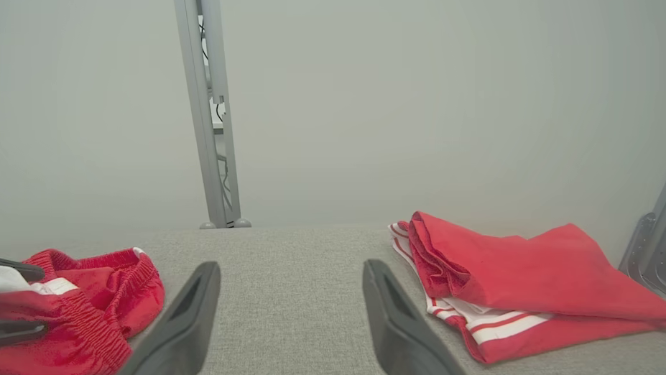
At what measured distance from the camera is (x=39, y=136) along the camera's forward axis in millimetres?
652

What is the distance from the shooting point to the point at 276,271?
0.342 metres

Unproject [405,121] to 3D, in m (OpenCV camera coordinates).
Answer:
(0.138, -0.126, 0.750)

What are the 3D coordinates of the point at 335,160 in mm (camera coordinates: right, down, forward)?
(3, -55, 761)

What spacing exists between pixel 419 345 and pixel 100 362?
190mm

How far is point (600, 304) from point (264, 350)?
0.260 metres

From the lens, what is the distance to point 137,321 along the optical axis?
240 millimetres

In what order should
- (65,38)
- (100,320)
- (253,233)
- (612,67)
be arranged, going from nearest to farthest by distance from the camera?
(100,320), (253,233), (65,38), (612,67)

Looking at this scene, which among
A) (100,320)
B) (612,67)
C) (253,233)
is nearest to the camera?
(100,320)

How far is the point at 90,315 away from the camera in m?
0.182

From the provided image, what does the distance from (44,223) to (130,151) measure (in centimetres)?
27.5

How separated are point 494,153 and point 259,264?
61.3 centimetres

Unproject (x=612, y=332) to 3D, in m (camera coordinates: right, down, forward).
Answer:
(0.212, 0.110, 0.279)

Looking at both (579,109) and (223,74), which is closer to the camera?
(223,74)

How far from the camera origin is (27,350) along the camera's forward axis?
0.155 metres

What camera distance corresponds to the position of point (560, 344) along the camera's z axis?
0.856 ft

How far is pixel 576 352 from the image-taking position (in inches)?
10.31

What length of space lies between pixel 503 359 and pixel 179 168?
2.160ft

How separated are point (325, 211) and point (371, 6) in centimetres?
39.2

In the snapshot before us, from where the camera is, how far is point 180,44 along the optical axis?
0.647 m

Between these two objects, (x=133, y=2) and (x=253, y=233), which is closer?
(x=253, y=233)

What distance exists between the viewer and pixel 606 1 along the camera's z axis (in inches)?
28.23
